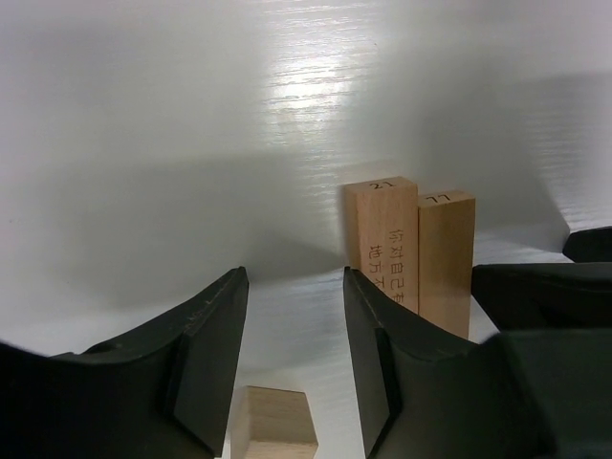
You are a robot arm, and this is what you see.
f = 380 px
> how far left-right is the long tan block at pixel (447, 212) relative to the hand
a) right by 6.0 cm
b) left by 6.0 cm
a
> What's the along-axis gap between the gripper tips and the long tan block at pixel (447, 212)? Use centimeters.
1.6 cm.
